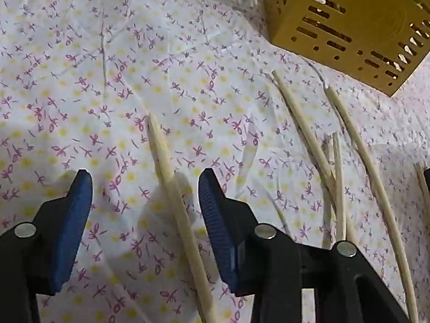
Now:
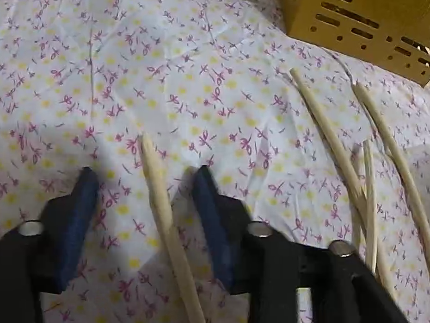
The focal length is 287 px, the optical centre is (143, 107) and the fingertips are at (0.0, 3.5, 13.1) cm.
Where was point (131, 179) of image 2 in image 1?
[138, 152]
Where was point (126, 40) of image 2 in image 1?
[134, 35]
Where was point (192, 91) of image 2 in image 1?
[191, 82]
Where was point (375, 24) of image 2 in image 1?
[348, 39]
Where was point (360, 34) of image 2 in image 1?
[334, 46]
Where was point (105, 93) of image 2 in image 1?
[116, 78]
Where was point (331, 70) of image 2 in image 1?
[307, 75]
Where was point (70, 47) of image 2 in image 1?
[84, 36]
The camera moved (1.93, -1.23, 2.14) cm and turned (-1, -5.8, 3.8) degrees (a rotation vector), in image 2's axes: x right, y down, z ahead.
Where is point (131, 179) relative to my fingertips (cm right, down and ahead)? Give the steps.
Match in image 1: (138, 152)
Lens distortion: small
Corrected for the turn = (138, 152) rotated by (1, 5.8, -3.8) degrees = (170, 146)
Parallax in x = 170 - 131 = 39 px
Pixels from centre = 170 - 143 = 27 px
Depth = (focal length * move right - pixels from centre * move ahead) / parallax = (287 * 1.93 - 27 * 2.14) / 39 = (553.91 - 57.78) / 39 = 496.13 / 39 = 12.7 cm
Right of the camera = (x - centre x) * depth / focal length = (131 - 143) * 12.7 / 287 = -0.5 cm
Down from the camera = (y - centre y) * depth / focal length = (179 - 107) * 12.7 / 287 = 3.2 cm
Offset = (right, down, depth) - fingertips = (-0.5, 3.2, 12.7) - (0.0, 3.5, 13.1) = (-0.5, -0.3, -0.4) cm
Between the fingers? yes
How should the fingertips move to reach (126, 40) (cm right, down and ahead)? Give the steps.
Match in image 1: (134, 35)
Lens distortion: small
Corrected for the turn = (134, 35) rotated by (1, 5.8, -3.8) degrees = (158, 29)
Parallax in x = 158 - 126 = 32 px
Pixels from centre = 158 - 143 = 15 px
Depth = (focal length * move right - pixels from centre * move ahead) / parallax = (287 * 1.93 - 15 * 2.14) / 32 = (553.91 - 32.1) / 32 = 521.81 / 32 = 16.3 cm
Right of the camera = (x - centre x) * depth / focal length = (126 - 143) * 16.3 / 287 = -1.0 cm
Down from the camera = (y - centre y) * depth / focal length = (40 - 107) * 16.3 / 287 = -3.8 cm
Offset = (right, down, depth) - fingertips = (-1.0, -3.8, 16.3) - (0.0, 3.5, 13.1) = (-1.0, -7.3, 3.2) cm
Between the fingers? no
